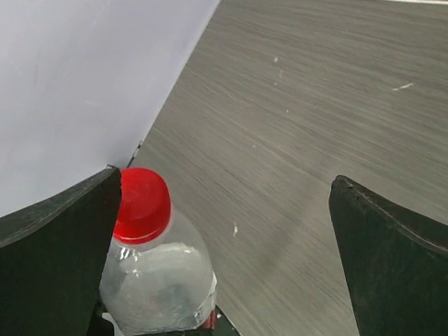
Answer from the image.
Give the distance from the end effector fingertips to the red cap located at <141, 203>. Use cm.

around 3.6 cm

